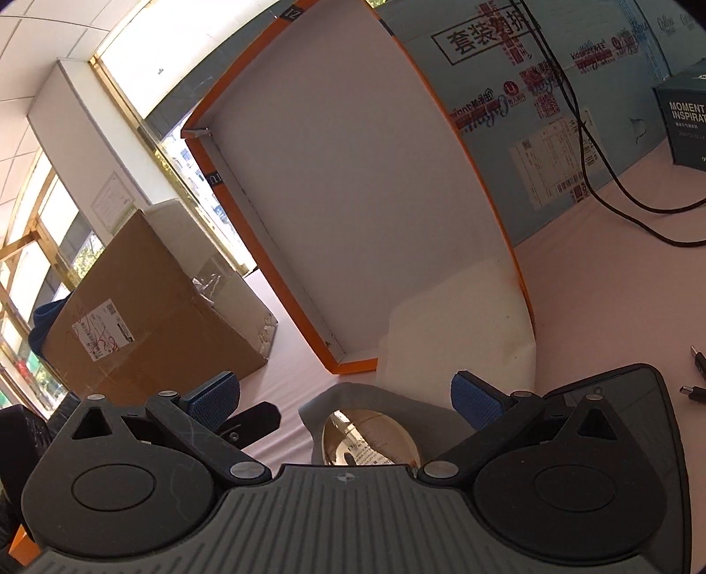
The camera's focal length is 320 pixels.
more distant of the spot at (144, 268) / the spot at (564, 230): the spot at (144, 268)
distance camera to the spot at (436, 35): 233 millimeters
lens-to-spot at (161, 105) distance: 2934 millimeters
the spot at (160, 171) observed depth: 1835 millimeters
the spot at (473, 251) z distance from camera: 236 millimeters
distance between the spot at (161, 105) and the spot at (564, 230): 4124 millimeters
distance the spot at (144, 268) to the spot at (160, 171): 1873 millimeters
